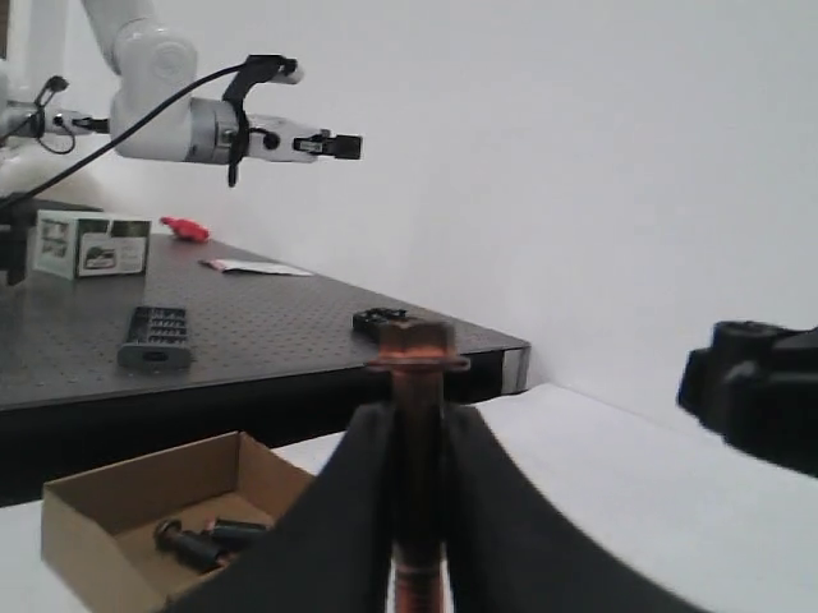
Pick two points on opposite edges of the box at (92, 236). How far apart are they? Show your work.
Actual size ~ 10.1 cm
Endpoints: (89, 277), (94, 212)
Size in pixels = sqrt((94 - 89)**2 + (277 - 212)**2) = 65 px
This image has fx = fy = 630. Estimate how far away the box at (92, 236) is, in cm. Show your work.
Depth = focal length * actual size / size in pixels = 630 * 10.1 / 65 = 97.9 cm
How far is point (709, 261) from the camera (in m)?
0.794
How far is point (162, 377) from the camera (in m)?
0.602
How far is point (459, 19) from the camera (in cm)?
105.0
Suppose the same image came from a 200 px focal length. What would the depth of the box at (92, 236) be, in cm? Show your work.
Depth = focal length * actual size / size in pixels = 200 * 10.1 / 65 = 31.1 cm
